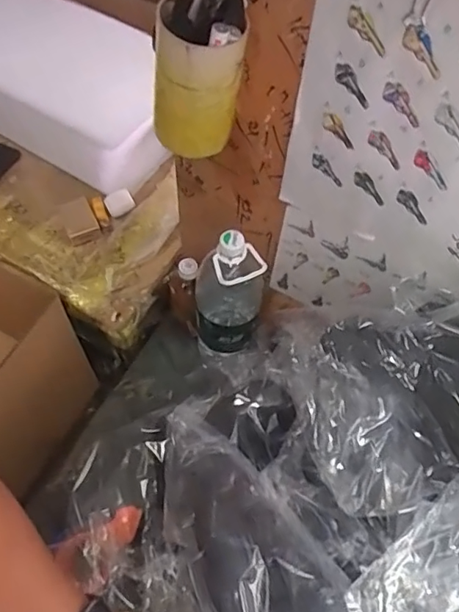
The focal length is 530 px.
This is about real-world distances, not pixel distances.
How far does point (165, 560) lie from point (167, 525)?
4.66 inches

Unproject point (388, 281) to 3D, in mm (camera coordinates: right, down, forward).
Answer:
(202, -31, 671)

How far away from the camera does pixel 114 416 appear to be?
0.888 m

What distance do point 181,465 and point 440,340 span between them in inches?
11.97

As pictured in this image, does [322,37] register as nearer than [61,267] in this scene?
Yes

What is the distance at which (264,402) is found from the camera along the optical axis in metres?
0.601

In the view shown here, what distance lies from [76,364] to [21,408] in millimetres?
103

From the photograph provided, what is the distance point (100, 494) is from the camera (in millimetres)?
753

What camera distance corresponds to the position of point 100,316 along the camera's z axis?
895 mm

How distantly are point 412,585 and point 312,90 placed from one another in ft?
1.464

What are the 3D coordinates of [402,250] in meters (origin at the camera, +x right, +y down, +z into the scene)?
(0.202, -0.065, 0.616)

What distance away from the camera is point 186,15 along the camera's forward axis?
437mm

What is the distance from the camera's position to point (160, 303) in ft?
3.020

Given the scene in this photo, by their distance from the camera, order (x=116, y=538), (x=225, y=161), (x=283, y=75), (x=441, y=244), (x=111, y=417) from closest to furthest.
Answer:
(x=283, y=75), (x=441, y=244), (x=225, y=161), (x=116, y=538), (x=111, y=417)

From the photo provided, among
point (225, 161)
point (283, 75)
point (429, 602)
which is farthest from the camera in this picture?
point (225, 161)

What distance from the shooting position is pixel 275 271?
0.788 meters

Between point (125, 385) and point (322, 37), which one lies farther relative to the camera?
point (125, 385)

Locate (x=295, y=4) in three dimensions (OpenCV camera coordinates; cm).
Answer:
(5.8, -26.3, 45.2)

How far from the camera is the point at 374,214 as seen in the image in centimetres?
58.9

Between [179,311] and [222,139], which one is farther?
[179,311]

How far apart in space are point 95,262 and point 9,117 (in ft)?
1.172

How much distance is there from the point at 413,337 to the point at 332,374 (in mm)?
94

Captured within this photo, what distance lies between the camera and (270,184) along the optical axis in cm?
64.3
